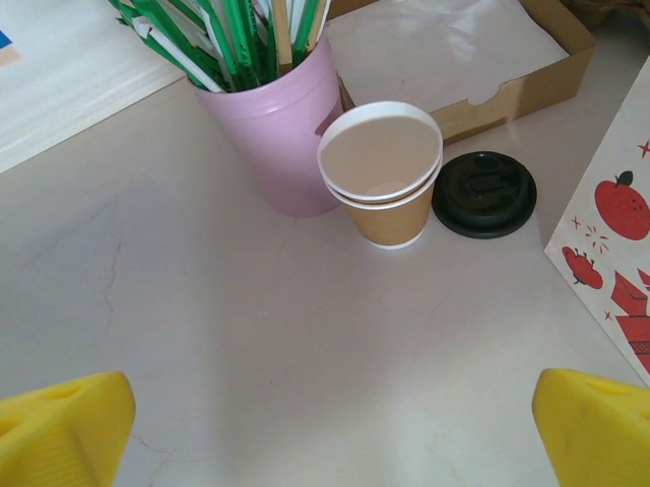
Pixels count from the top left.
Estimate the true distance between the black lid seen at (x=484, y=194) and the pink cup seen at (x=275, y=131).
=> about 7.2 inches
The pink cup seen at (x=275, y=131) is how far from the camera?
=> about 11.6 inches
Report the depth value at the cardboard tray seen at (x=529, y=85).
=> about 13.9 inches
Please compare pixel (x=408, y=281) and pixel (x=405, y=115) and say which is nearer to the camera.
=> pixel (x=405, y=115)
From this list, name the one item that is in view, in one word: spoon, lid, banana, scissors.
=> Lid
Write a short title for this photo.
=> Coffee supplies on a table
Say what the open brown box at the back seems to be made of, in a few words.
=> Brown cardboard
